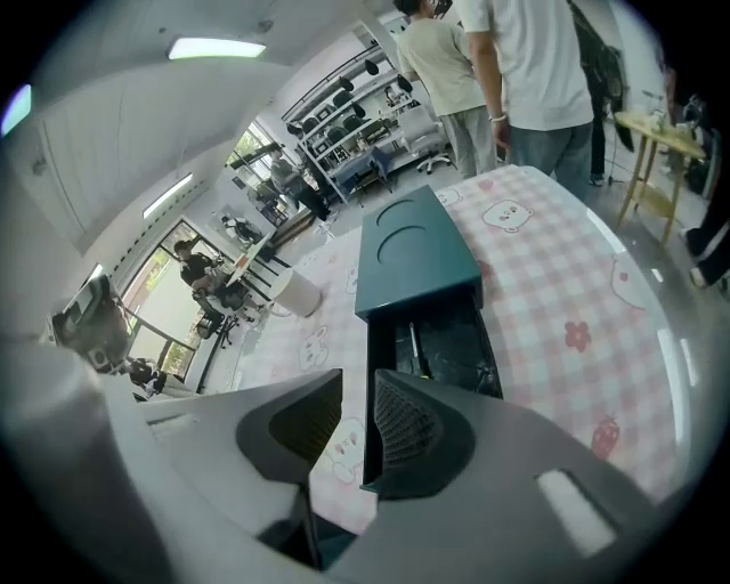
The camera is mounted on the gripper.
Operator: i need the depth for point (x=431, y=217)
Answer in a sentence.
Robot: Relative to the camera, point (x=431, y=217) sits at a depth of 23.2 cm.
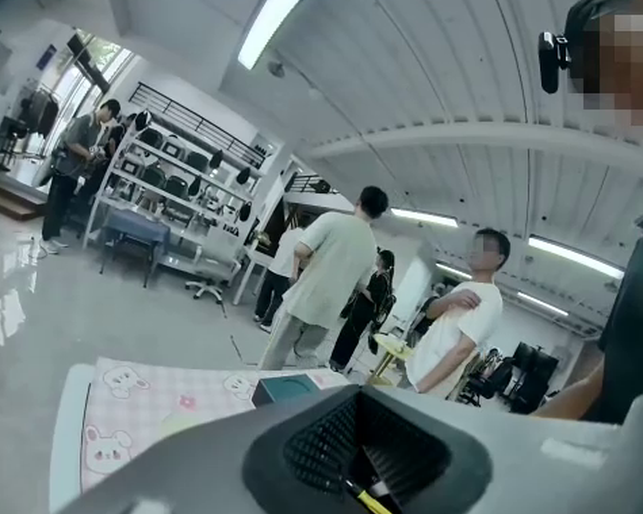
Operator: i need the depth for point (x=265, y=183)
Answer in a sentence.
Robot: Relative to the camera, point (x=265, y=183) sits at a depth of 336.7 cm.
